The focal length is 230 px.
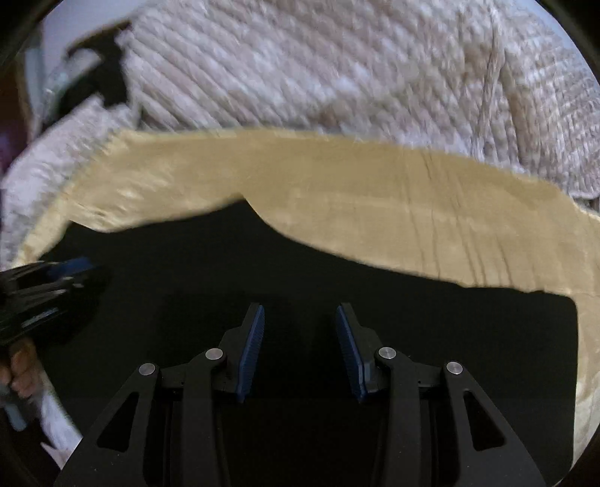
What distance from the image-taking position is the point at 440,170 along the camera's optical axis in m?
0.239

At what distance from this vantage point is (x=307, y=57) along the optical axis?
0.276 m

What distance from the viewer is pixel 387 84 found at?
0.260 meters

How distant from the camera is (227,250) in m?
0.158

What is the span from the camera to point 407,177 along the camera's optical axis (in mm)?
226

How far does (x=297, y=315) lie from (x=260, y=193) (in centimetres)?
13.7

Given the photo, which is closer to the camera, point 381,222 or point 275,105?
point 381,222

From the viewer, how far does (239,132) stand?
1.128ft

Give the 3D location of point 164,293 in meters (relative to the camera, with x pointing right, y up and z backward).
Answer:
(-0.094, -0.030, -0.139)

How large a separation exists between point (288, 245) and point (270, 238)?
0.015 meters

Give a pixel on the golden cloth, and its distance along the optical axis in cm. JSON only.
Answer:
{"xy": [375, 195], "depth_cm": 20.5}

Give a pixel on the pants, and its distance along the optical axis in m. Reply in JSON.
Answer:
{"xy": [375, 318], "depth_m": 0.119}

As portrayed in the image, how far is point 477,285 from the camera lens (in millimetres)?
138

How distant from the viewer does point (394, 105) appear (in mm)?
290

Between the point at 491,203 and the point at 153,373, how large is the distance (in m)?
0.313

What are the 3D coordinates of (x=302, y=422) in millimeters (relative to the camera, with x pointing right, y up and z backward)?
(2, -85, -90)

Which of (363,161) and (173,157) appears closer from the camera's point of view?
(363,161)

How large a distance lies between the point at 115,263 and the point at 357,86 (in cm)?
38.4

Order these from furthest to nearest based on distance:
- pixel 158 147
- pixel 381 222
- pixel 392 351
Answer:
pixel 158 147
pixel 381 222
pixel 392 351
